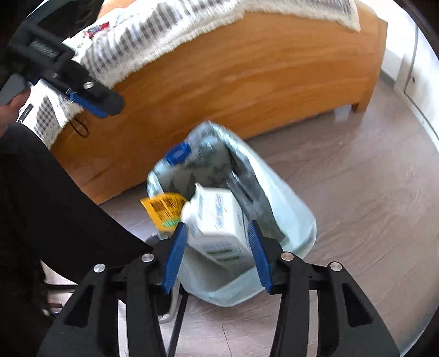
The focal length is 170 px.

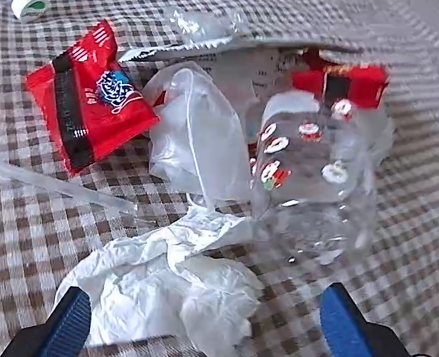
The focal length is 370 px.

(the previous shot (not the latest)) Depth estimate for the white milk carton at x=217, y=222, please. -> Close to 20.2cm.
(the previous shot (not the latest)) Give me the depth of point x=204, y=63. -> 24.1cm.
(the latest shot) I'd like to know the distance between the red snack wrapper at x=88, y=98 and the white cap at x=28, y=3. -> Approximately 17.8cm.
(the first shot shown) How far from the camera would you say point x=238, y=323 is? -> 30.4cm or so.
